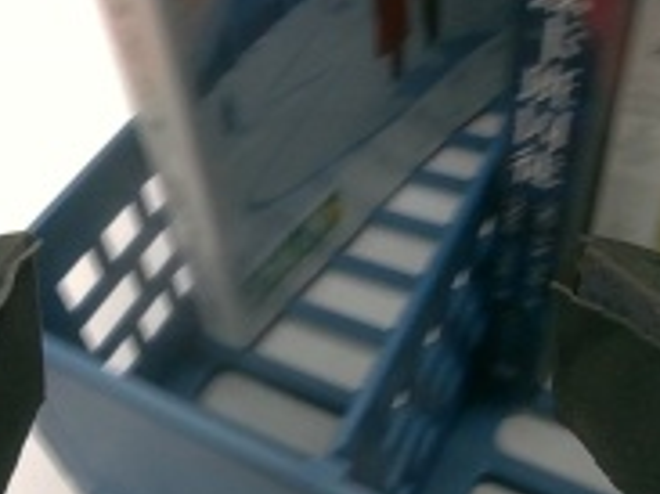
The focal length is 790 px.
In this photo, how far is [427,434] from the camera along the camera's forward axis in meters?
0.192

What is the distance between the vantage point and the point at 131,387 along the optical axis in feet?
0.449

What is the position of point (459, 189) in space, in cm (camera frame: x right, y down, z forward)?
(4.5, -2.1, 28.8)

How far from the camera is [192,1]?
16.3 centimetres

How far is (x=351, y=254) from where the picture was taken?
26.9 centimetres

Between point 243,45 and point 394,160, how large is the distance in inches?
3.96

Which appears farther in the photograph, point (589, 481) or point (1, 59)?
point (1, 59)

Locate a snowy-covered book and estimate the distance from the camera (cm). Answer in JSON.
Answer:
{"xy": [311, 66], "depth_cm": 21.2}

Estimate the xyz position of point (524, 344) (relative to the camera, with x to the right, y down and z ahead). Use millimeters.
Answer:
(48, 24, 205)

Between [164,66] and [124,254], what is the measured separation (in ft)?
0.182

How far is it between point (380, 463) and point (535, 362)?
0.230 ft

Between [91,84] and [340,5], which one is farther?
[91,84]

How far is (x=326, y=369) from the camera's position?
241 millimetres

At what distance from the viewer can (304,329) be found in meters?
0.250

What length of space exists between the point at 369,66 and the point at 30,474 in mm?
158

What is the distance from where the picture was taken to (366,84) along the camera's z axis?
239 millimetres

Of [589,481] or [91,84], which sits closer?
[589,481]

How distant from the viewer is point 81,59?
366mm
